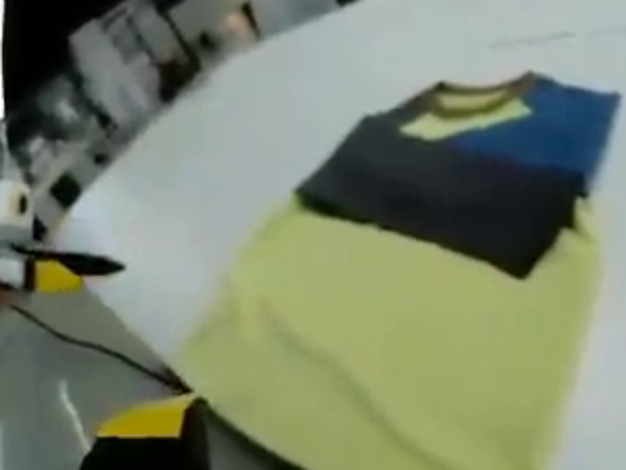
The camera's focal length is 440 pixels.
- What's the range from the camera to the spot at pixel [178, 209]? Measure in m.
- 0.779 metres.
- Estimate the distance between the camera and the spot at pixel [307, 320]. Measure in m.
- 0.368 metres.
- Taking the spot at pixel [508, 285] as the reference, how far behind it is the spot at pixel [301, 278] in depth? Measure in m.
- 0.141 metres.
